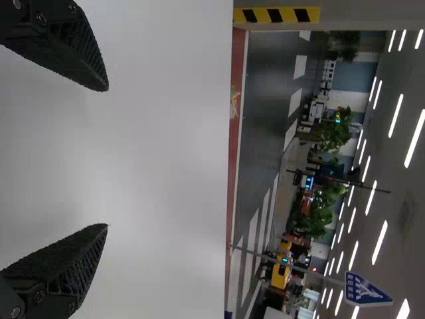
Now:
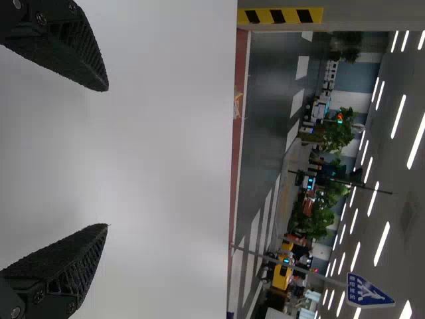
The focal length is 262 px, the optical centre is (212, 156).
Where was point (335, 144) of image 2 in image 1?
[332, 143]
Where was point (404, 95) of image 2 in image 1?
[402, 94]
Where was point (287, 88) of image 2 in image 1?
[285, 87]
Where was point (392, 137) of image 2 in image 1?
[389, 137]
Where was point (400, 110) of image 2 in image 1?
[398, 110]
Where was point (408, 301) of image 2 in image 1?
[405, 299]
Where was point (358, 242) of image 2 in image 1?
[356, 241]
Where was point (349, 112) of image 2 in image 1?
[347, 111]
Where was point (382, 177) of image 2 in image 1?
[380, 176]
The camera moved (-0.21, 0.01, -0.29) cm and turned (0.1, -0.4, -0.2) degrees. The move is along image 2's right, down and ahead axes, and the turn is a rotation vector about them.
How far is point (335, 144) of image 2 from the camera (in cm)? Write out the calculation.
Same point in image 1: (332, 143)
Lens distortion: small
Corrected for the turn = (332, 143) rotated by (-0.1, 0.4, 0.2) degrees = (334, 144)
Disparity in x = 334 - 335 = -1 px, too small to triangulate
Estimated depth ≈ 861.9 cm
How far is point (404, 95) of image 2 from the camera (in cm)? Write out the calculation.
Same point in image 1: (402, 94)
Lens distortion: small
Corrected for the turn = (402, 94) rotated by (-0.1, 0.4, 0.2) degrees = (405, 95)
Disparity in x = 405 - 404 = 1 px, too small to triangulate
Estimated depth ≈ 658.6 cm
